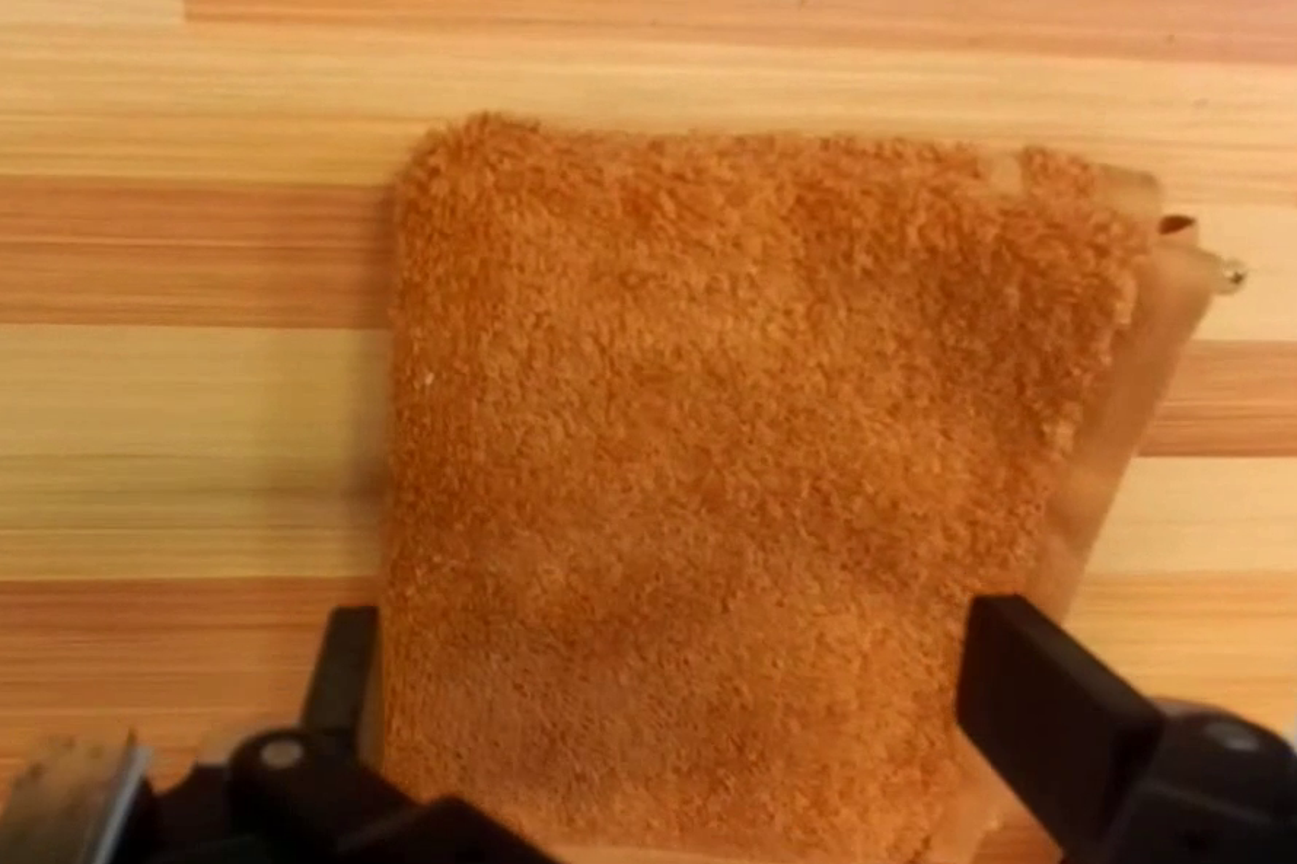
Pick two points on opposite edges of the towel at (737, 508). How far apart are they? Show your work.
Physical size ≈ 15.6 cm
Edge pixels: (382, 487), (1098, 530)
Size in pixels = sqrt((1098 - 382)^2 + (530 - 487)^2) = 717 px
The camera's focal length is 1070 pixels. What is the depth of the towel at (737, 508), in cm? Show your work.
Distance from the camera = focal length * physical size / size in pixels = 1070 * 15.6 / 717 = 23.3 cm
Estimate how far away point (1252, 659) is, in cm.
28.2
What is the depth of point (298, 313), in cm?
23.8
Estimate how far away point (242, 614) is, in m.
0.256
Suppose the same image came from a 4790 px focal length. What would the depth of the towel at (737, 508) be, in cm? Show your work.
Distance from the camera = focal length * physical size / size in pixels = 4790 * 15.6 / 717 = 104.2 cm
